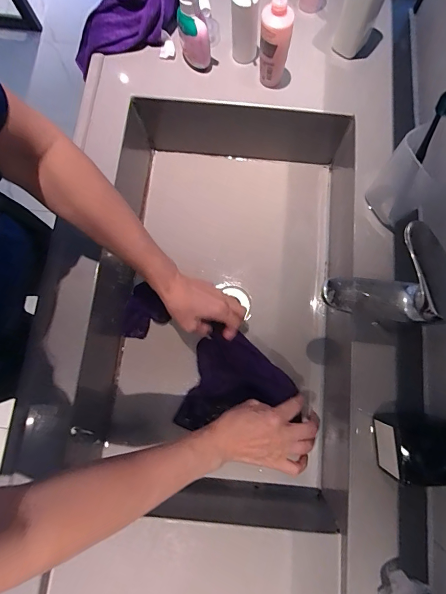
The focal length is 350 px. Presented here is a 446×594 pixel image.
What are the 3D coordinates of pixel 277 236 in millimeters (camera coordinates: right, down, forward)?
(107, -119, 666)

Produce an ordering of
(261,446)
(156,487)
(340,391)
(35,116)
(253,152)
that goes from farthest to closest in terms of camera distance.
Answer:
(253,152) > (340,391) > (261,446) > (156,487) > (35,116)

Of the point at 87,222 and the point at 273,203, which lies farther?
the point at 273,203

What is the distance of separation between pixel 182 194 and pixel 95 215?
32.9 cm

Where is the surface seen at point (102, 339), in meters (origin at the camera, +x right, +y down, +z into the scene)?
(-0.211, 0.073, 0.630)

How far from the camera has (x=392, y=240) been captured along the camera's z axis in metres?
0.493

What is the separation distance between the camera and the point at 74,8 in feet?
5.359

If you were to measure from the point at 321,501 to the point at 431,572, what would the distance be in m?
0.177

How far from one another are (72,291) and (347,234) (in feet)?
1.586

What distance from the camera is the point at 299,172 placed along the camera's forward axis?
66.9 cm

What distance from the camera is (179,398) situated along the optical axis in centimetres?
61.2

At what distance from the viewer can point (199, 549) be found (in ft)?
1.522

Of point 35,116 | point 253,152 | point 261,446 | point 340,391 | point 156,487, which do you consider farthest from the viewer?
point 253,152

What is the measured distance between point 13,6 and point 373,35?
163.2 centimetres

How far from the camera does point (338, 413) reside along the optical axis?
0.591 m

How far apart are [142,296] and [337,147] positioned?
0.448 metres

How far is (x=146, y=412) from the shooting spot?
610mm

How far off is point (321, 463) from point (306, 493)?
5.4 centimetres

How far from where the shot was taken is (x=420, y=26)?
553 mm

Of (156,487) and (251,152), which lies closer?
(156,487)

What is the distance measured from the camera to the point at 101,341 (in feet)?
2.066

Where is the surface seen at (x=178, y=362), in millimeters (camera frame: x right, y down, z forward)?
(-77, 113, 623)

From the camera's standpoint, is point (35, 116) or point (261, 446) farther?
point (261, 446)
